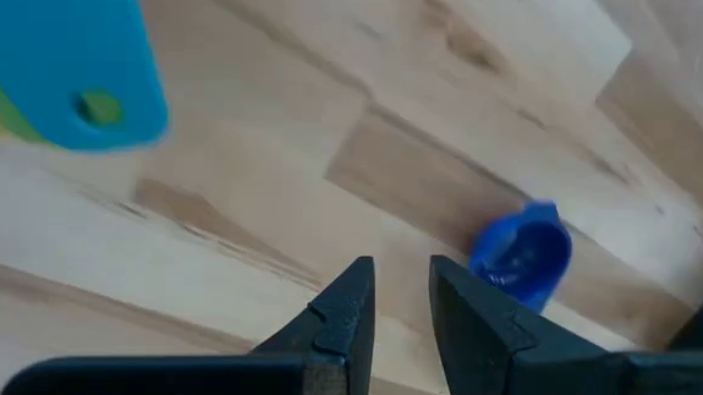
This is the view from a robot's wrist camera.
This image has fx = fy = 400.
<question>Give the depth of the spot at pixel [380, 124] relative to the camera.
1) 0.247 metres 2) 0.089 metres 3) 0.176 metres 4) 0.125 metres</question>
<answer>3</answer>
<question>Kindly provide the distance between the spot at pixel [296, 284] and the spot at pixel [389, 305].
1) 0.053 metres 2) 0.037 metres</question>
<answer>1</answer>
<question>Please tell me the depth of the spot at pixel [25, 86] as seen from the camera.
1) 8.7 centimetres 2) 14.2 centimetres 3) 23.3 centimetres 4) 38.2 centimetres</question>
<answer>1</answer>
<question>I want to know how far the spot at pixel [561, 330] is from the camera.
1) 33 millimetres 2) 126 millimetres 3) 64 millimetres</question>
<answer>3</answer>
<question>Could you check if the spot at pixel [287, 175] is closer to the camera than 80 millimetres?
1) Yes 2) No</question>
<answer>2</answer>
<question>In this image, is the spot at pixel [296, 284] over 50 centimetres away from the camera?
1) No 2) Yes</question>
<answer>1</answer>
